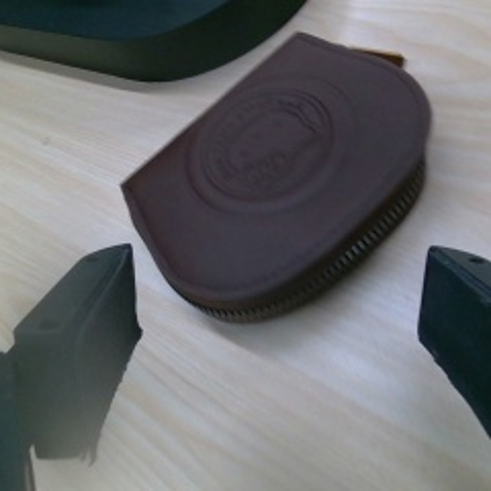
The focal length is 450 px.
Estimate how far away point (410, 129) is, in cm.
14.0
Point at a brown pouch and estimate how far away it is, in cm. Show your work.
Location: (266, 199)
Edge pixels: (170, 283), (408, 77)
Size in the image = √((408 - 170)² + (283 - 77)²) = 315 px
True size ≈ 10.6 cm
Depth = focal length × true size / size in the image = 450 × 10.6 / 315 = 15.1 cm
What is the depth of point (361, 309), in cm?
14.9
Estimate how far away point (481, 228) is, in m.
0.146
